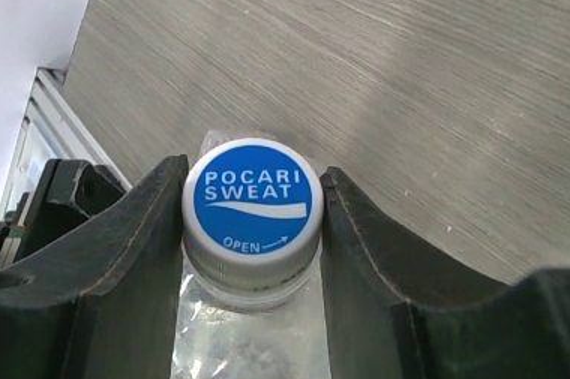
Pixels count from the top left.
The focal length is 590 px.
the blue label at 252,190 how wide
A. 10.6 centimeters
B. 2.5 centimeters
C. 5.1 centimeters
B.

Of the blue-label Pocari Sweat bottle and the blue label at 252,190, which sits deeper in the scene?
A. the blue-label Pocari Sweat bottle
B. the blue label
A.

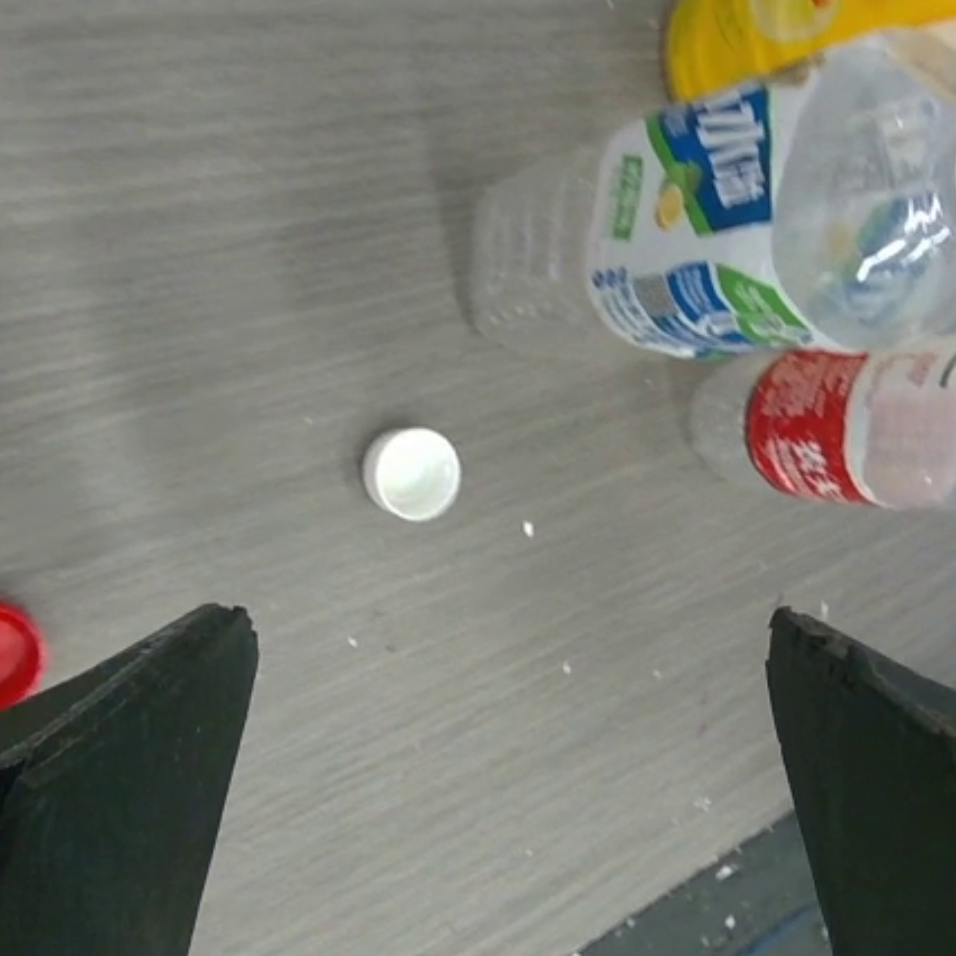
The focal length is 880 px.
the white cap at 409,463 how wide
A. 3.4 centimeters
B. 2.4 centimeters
A.

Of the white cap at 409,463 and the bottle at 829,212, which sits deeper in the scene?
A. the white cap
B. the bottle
A.

